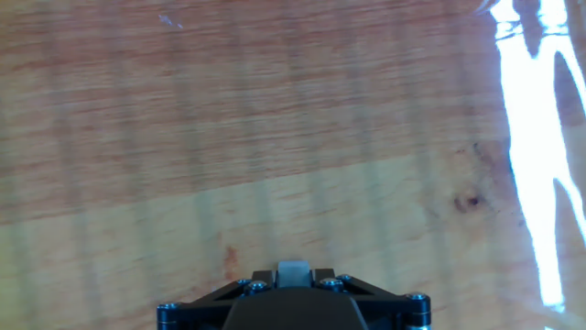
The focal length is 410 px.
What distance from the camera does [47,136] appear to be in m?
0.28

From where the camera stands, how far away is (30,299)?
271mm

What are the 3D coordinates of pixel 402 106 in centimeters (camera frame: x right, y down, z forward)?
(7.7, -4.7, 30.1)

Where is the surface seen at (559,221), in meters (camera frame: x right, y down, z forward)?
(0.197, 0.038, 0.310)

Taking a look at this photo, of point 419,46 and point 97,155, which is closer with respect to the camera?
point 97,155

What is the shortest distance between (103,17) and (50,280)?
0.584 ft

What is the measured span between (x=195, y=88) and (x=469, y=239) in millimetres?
224

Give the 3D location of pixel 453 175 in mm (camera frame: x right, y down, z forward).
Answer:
(115, 3, 303)

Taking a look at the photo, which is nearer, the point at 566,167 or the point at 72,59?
the point at 72,59

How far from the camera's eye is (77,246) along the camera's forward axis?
27.5cm

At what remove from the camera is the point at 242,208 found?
0.942ft

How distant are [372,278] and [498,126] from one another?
146 millimetres

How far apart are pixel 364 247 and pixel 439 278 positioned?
5.9 cm

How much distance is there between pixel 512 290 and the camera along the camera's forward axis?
12.01 inches

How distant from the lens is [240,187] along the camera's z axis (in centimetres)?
28.7

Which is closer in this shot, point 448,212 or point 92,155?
point 92,155

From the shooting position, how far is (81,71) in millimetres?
278

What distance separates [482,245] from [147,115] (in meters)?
0.26

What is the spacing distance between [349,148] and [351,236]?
0.06 meters

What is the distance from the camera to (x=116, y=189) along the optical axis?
279 millimetres

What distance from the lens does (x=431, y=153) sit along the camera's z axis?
0.992 ft
